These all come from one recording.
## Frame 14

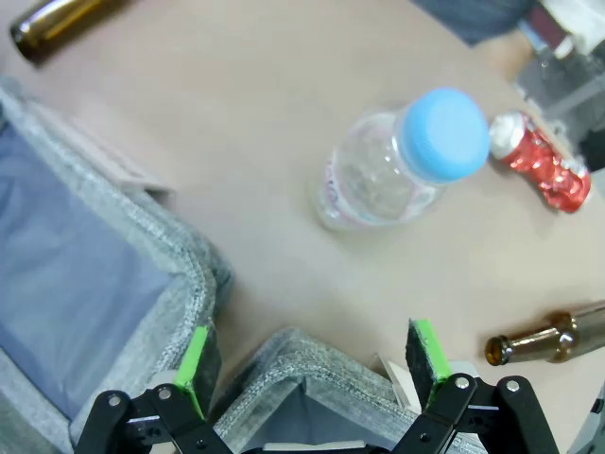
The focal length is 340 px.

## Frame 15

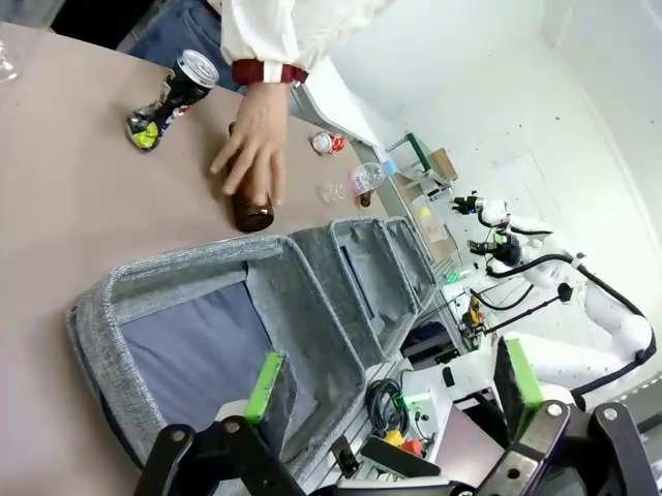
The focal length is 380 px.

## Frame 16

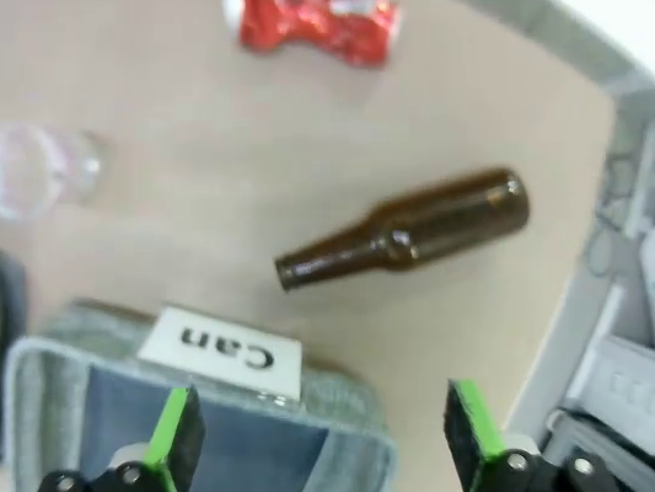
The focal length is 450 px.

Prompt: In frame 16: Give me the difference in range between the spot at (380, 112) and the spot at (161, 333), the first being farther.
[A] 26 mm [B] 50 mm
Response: [B]

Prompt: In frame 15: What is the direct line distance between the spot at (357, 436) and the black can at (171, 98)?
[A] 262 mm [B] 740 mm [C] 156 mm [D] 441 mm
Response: [B]

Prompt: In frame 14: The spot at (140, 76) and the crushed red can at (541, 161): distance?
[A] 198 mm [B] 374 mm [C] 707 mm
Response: [B]

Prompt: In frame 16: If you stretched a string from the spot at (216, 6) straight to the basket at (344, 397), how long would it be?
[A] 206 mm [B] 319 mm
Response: [B]

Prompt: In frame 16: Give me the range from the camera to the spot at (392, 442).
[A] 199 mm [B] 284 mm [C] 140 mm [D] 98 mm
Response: [B]

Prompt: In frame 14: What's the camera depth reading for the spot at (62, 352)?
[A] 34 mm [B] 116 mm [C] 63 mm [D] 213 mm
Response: [D]

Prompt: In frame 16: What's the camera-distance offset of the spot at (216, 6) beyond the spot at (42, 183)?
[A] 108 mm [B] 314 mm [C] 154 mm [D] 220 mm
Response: [A]

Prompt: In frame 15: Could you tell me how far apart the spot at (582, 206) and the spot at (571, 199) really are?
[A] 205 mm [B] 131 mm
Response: [B]

